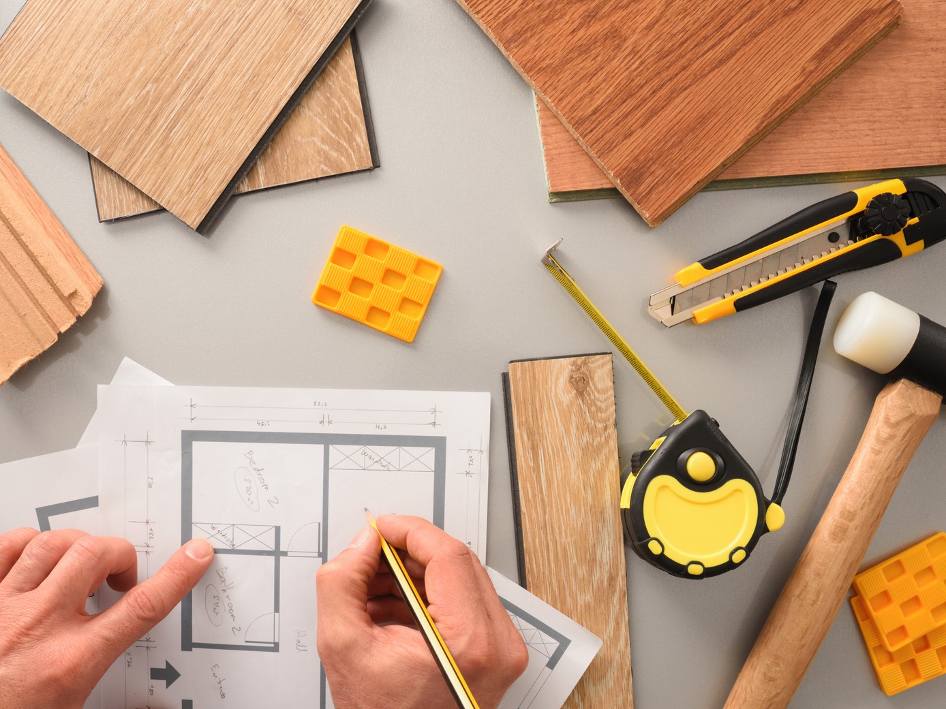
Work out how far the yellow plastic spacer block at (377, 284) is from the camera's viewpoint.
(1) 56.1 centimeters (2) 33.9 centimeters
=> (1)
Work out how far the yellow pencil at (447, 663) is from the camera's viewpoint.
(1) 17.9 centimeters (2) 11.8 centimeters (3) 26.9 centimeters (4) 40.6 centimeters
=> (4)
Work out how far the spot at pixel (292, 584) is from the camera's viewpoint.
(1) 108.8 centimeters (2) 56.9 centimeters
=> (2)
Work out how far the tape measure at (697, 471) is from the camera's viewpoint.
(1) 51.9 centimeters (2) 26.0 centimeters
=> (1)
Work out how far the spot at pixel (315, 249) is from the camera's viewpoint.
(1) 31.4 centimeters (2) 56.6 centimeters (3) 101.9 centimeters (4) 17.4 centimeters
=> (2)
